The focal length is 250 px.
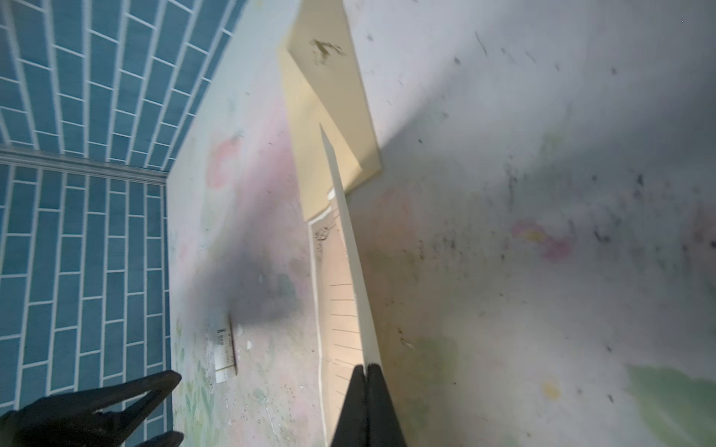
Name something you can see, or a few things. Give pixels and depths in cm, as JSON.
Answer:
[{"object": "small white tag", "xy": [224, 353], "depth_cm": 37.2}]

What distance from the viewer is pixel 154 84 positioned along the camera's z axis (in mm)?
533

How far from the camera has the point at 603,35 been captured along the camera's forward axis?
116mm

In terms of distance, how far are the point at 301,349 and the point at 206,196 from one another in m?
0.390

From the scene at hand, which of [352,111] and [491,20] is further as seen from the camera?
[352,111]

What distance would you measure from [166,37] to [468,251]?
0.623m

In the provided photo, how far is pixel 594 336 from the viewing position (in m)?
0.114

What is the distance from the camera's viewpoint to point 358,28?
0.734 feet

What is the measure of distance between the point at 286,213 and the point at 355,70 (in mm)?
158

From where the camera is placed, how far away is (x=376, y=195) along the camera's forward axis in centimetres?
20.4

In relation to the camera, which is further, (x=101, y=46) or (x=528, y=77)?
(x=101, y=46)

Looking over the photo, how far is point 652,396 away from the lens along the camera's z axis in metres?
0.102

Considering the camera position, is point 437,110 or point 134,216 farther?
point 134,216

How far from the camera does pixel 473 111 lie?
0.154m

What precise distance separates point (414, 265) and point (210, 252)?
44.5 centimetres

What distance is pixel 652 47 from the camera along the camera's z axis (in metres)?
0.105

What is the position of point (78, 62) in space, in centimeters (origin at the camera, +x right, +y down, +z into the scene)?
(-52.7, -29.7, 46.6)

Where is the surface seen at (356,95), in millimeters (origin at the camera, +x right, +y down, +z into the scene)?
(-7, -110, 214)
